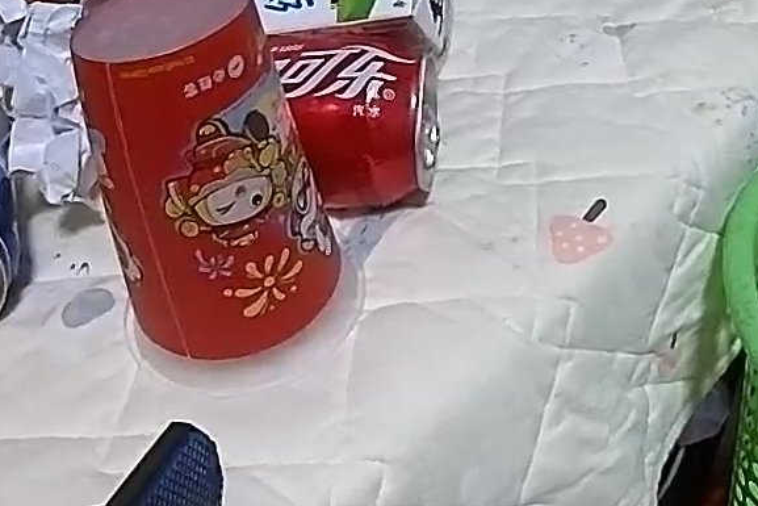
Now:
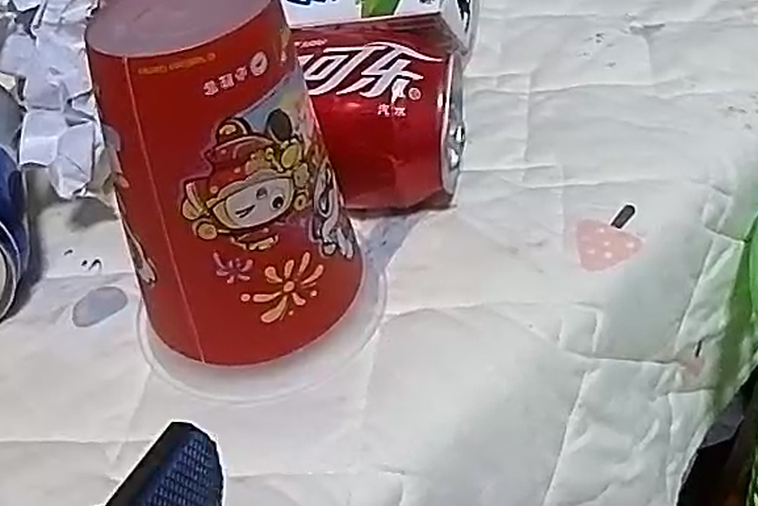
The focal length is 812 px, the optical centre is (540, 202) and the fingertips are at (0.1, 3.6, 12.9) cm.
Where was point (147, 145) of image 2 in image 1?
[129, 147]
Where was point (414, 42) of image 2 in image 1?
[388, 45]
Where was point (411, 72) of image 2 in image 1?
[385, 74]
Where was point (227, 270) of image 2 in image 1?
[210, 266]
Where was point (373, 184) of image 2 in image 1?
[350, 183]
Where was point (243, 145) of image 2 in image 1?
[221, 145]
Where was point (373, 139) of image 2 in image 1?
[349, 139]
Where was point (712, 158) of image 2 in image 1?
[684, 153]
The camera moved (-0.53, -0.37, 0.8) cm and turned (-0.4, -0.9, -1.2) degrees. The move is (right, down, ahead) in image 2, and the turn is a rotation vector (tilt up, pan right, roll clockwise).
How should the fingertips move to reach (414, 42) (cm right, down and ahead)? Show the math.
Same point in image 1: (388, 45)
Lens distortion: too large to triangulate
Depth ≈ 29.0 cm
Right of the camera = (x − centre x) × depth / focal length = (414 − 540) × 29.0 / 812 = -4.5 cm
Down from the camera = (y − centre y) × depth / focal length = (42 − 202) × 29.0 / 812 = -5.7 cm
Offset = (right, down, depth) − fingertips = (-4.5, -5.7, 29.0) − (0.1, 3.6, 12.9) = (-4.6, -9.3, 16.1) cm
Between the fingers? no
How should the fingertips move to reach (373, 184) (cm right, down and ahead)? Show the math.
Same point in image 1: (350, 183)
Lens distortion: small
Corrected for the turn = (350, 183) rotated by (0.4, 0.9, 1.2) degrees = (364, 174)
Disparity in y = 174 − 184 = -10 px
Pixels from centre = 174 − 202 = -28 px
Depth = (focal length × move down − pixels from centre × move ahead) / disparity = (812 × (-0.37) − (-28) × 0.8) / (-10) = (-300.44 − (-22.4)) / (-10) = -278.04 / (-10) = 27.8 cm
Right of the camera = (x − centre x) × depth / focal length = (373 − 540) × 27.8 / 812 = -5.7 cm
Down from the camera = (y − centre y) × depth / focal length = (184 − 202) × 27.8 / 812 = -0.6 cm
Offset = (right, down, depth) − fingertips = (-5.7, -0.6, 27.8) − (0.1, 3.6, 12.9) = (-5.8, -4.2, 14.9) cm
Between the fingers? no
